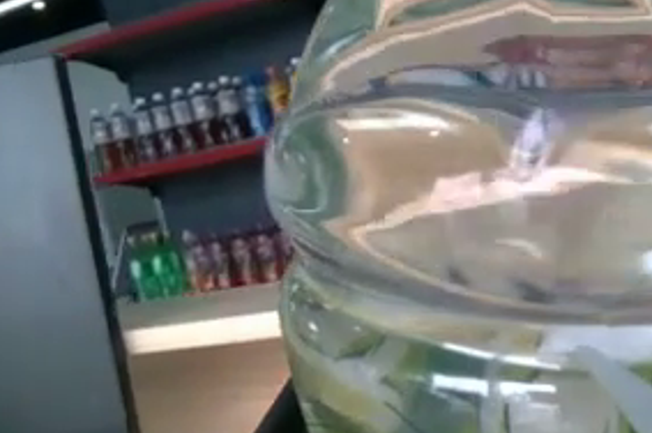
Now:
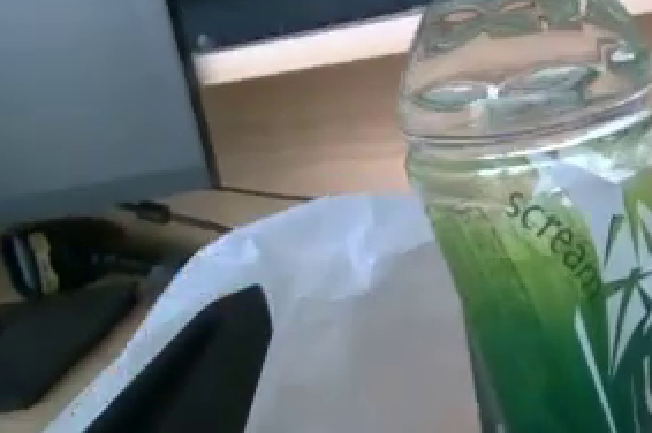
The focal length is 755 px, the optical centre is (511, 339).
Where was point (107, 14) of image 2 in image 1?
[47, 300]
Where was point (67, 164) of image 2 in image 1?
[1, 427]
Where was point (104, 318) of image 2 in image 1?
out of view
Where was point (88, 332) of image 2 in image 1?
out of view
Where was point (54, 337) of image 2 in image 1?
out of view
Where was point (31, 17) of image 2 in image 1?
out of view
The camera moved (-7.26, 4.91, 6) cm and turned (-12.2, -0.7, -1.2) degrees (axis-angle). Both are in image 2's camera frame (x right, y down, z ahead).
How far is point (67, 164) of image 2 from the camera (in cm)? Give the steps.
In image 1: (1, 427)
Lens distortion: small
With the camera's turn undone = (1, 427) rotated by (12.2, 0.7, 1.2) degrees = (15, 255)
Shift in y = 255 − 164 = 91 px
Pixels from centre = 255 − 339 = -84 px
Depth = (focal length × move down − pixels from centre × move ahead) ÷ shift = (755 × 4.91 − (-84) × 6) ÷ 91 = (3707.05 − (-504)) ÷ 91 = 4211.05 ÷ 91 = 46.3 cm
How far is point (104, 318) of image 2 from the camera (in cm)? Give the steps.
In image 1: out of view, so can't triangulate
Depth by eye ≈ 56.6 cm
